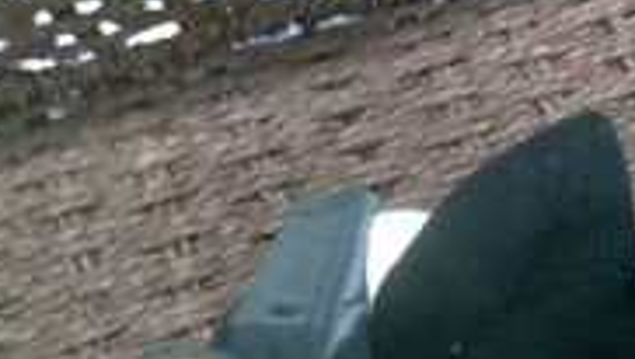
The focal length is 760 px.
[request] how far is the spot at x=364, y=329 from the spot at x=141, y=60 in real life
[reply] A string stretched from the spot at x=141, y=60 to the spot at x=364, y=329 would measure 14.5 centimetres.
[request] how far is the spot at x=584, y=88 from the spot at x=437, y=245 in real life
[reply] A string stretched from the spot at x=437, y=245 to the spot at x=584, y=88 would measure 12.5 centimetres.
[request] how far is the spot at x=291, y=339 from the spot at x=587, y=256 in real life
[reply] A string stretched from the spot at x=587, y=256 to the spot at x=291, y=339 would measure 3.4 centimetres.
